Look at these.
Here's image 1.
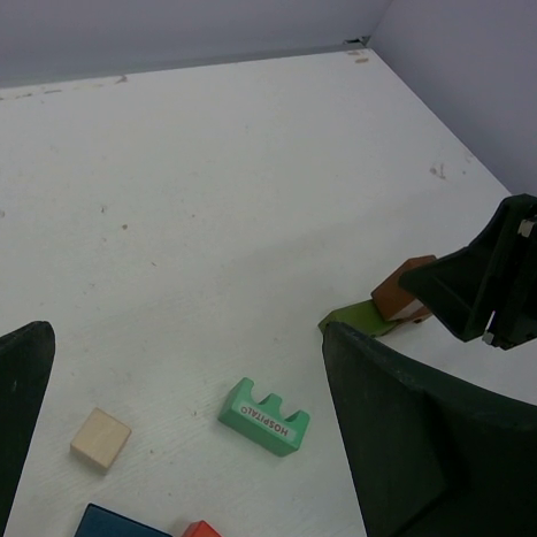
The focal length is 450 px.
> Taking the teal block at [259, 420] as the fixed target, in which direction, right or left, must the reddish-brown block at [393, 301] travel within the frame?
left
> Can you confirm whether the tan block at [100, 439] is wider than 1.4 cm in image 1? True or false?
true
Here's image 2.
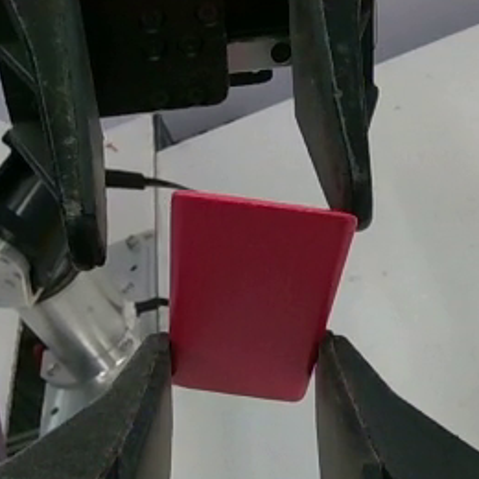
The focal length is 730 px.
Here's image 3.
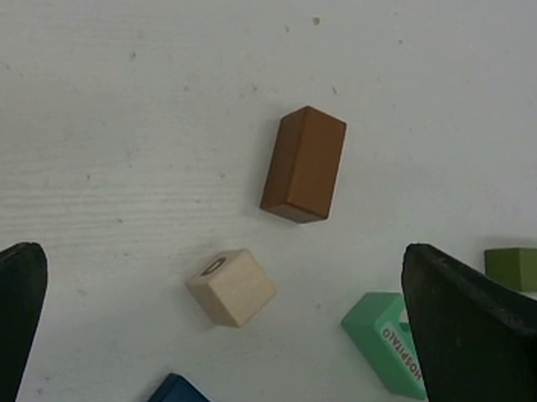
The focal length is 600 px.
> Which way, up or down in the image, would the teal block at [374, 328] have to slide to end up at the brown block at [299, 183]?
up
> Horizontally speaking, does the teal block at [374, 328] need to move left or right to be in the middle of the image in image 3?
left
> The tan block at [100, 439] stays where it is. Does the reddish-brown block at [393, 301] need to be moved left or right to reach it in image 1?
left
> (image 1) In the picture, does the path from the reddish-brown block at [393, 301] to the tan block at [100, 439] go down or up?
down
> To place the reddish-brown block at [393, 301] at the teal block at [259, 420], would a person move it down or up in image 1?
down
